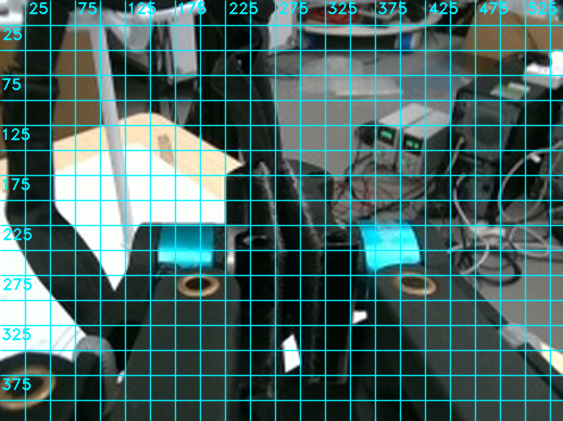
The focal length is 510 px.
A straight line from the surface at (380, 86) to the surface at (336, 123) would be 0.46 meters long.
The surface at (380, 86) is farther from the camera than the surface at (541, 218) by 0.93 meters.
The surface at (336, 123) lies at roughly 2.13 meters from the camera.
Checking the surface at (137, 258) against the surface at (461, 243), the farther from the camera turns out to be the surface at (461, 243).
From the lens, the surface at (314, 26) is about 2.76 meters away.
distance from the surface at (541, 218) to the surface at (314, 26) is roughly 1.71 meters
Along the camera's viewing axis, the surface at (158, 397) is 0.05 meters out.
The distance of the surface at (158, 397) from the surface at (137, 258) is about 0.04 meters.
